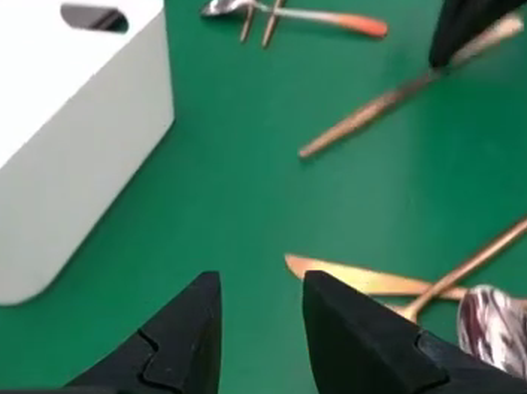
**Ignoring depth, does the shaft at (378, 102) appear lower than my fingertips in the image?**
no

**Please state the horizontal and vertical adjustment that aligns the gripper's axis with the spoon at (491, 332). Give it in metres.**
0.094 right and 0.051 down

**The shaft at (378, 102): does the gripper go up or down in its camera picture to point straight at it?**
up

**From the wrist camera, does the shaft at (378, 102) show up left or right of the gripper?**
right

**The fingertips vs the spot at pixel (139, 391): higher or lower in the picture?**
higher

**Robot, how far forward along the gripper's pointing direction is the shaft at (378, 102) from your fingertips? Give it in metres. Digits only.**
0.229

